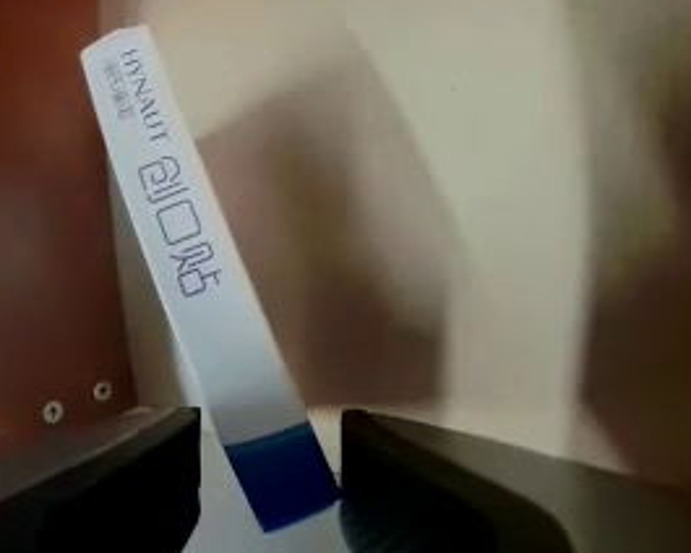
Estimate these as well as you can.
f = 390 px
[request] How far away does the small box at pixel (189, 236) sit from the point where this was shot?
[reply] 89 millimetres
[request] Distance of the open drawer at pixel (473, 95) from the lens?
[reply] 116 millimetres
[request] How far are the open drawer at pixel (473, 95) and the surface at (528, 37) from each other?
[reply] 24 millimetres
[request] So how far away from us is the surface at (528, 37) in this picture?
[reply] 106 millimetres
